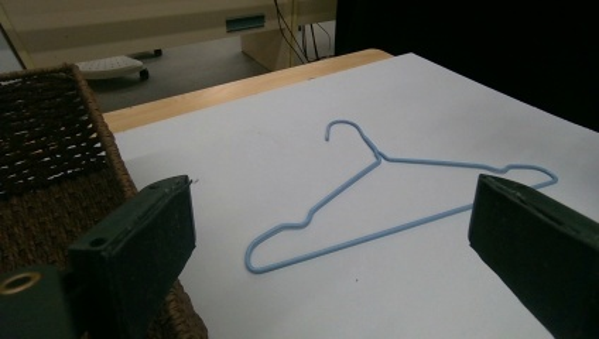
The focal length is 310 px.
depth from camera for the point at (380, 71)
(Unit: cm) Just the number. 59.7
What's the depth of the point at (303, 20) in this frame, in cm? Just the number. 161.4
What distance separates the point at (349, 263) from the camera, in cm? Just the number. 27.5
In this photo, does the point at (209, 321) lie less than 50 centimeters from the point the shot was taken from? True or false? true
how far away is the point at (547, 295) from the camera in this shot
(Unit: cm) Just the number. 6.8
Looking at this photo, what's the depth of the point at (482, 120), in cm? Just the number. 47.9
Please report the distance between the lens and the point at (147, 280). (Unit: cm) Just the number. 6.8
